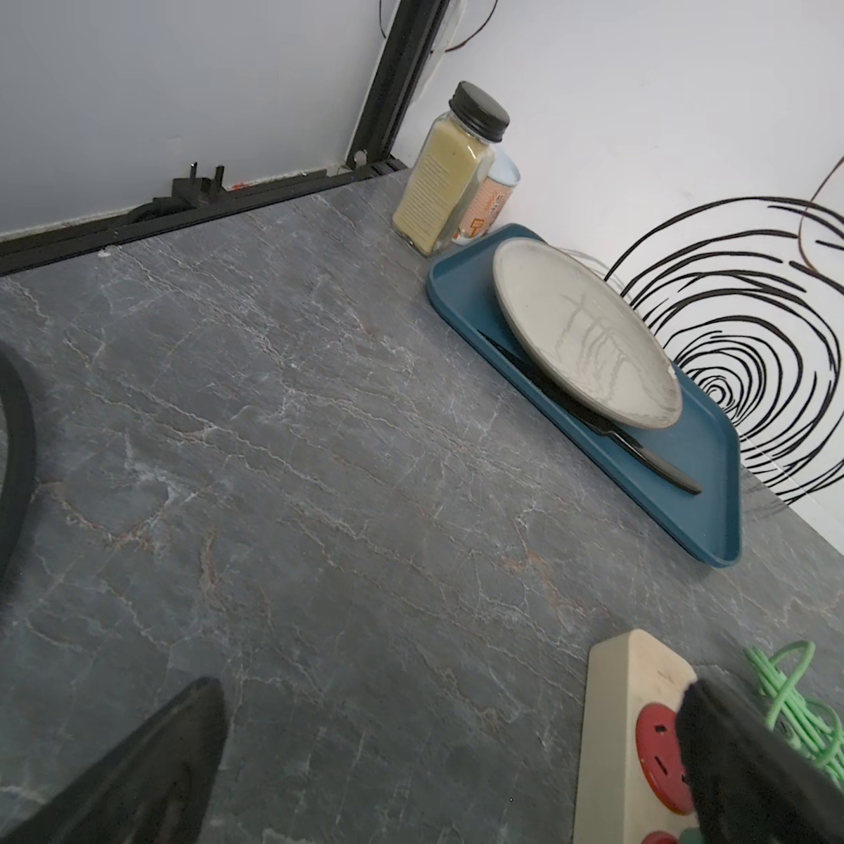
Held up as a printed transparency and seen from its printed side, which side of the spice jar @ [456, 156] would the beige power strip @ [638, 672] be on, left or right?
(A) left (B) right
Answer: B
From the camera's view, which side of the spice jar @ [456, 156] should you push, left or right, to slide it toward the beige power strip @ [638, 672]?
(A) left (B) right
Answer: A
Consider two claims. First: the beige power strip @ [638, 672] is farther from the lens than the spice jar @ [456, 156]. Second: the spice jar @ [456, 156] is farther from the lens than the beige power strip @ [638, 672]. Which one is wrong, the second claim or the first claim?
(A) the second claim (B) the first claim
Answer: B
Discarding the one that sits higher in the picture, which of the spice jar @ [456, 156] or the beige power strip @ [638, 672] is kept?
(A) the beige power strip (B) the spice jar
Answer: A
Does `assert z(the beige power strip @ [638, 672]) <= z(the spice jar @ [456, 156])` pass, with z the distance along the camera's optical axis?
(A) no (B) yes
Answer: B
